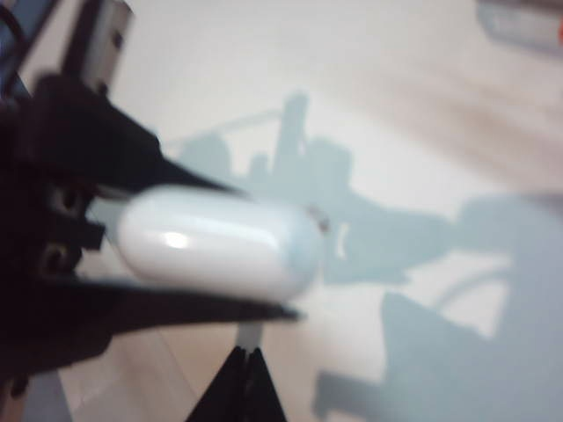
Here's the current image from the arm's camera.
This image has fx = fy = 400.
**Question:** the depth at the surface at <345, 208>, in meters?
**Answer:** 0.225 meters

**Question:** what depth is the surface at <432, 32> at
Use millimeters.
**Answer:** 222 millimeters

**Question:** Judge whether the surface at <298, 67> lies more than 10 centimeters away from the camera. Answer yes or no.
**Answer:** yes

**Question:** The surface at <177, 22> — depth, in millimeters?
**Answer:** 387 millimeters

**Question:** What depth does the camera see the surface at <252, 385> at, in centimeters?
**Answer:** 8.4 centimeters

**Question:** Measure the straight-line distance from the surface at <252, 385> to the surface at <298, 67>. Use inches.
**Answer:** 9.2 inches

